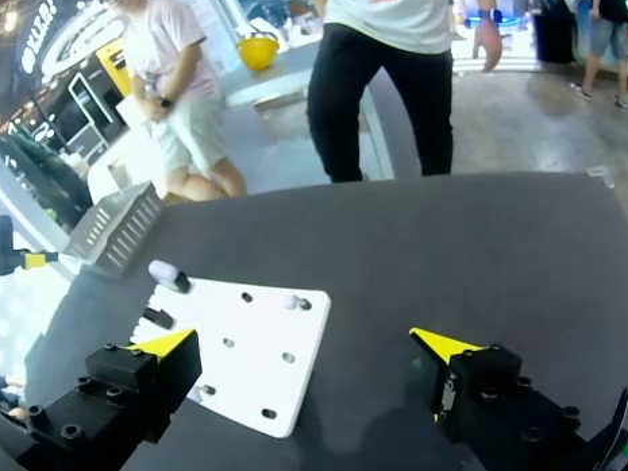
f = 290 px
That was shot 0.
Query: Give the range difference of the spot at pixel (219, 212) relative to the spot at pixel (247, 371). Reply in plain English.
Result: Roughly 23.2 centimetres.
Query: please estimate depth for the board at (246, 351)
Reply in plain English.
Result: 28.6 centimetres or so.
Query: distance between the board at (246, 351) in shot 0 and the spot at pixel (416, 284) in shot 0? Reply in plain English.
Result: 19.2 centimetres
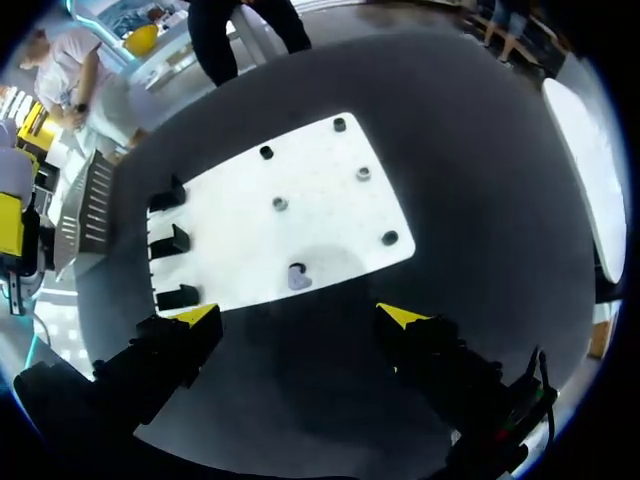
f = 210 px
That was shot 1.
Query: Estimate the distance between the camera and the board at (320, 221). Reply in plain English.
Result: Approximately 17.9 centimetres.
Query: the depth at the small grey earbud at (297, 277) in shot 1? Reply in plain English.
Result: The camera is 17.4 centimetres from the small grey earbud at (297, 277) in shot 1.
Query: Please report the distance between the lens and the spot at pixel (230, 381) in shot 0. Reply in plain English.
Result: Roughly 26.9 centimetres.
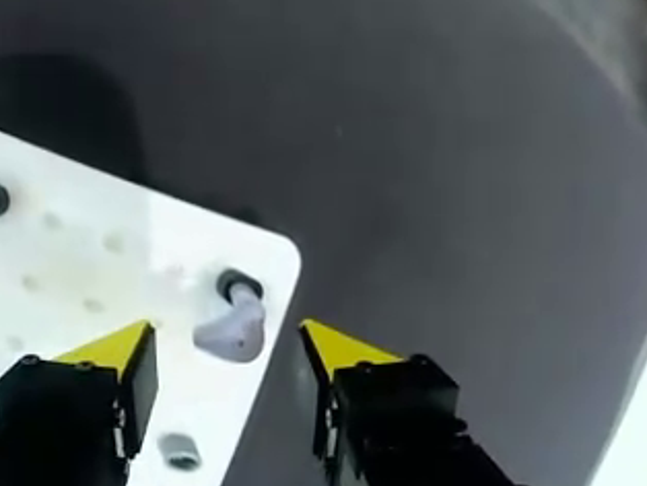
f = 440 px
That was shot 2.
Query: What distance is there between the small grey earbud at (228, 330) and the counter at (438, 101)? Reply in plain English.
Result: Straight line: 12.3 centimetres.
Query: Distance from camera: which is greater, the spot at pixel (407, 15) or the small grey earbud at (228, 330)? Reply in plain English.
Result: The spot at pixel (407, 15) sits farther back.
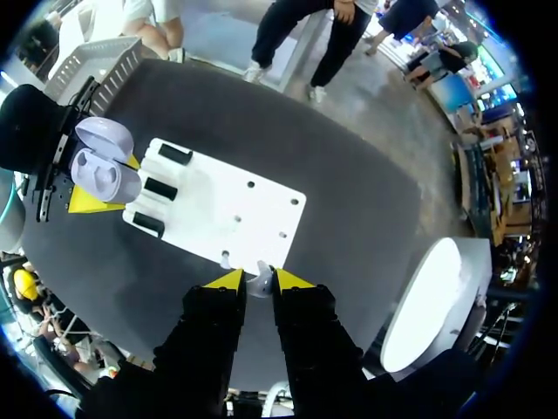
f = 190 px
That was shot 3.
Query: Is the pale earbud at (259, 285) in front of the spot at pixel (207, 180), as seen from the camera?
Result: yes
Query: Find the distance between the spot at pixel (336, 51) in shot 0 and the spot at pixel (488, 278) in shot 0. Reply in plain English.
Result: About 78.6 centimetres apart.
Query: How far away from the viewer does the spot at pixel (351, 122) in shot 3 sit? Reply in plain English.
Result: 117.7 centimetres.
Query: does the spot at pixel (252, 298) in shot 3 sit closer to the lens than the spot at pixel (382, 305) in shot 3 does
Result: yes
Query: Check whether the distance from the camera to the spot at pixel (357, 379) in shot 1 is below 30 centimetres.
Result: yes
